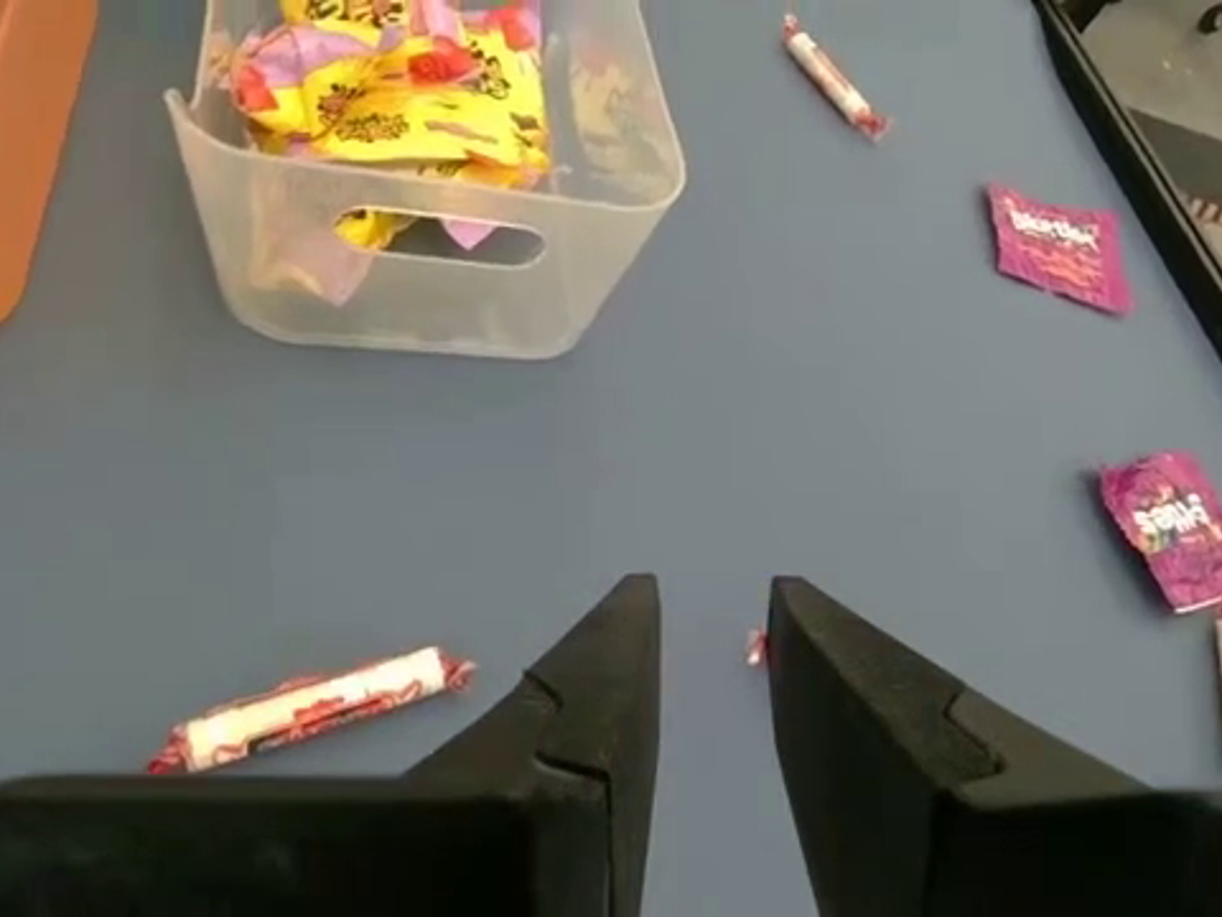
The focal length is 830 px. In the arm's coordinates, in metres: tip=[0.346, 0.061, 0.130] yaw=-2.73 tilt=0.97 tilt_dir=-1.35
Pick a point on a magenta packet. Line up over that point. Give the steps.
Magenta packet: at (1159, 495)
Going straight down, the gripper lands at: (540, 805)
Error right in the picture ≈ 0.270 m
Error up in the picture ≈ 0.146 m
Picture right, in the arm's axes = (cos(yaw), sin(yaw)) = (cos(-2.73), sin(-2.73)) = (-0.916, -0.400)
Picture up, in the arm's axes = (-sin(yaw), cos(yaw)) = (0.400, -0.916)
Move = error right · picture right + error up · picture up = 0.270 · (-0.916, -0.400) + 0.146 · (0.400, -0.916) = (-0.189, -0.242) m
Target = tip + move = (0.346, 0.061) + (-0.189, -0.242) = (0.157, -0.181) m
Distance to move = √((-0.189)² + (-0.242)²) = 0.307 m
Lined up already (within 0.02 m)? 0.307 ≥ 0.02, so no
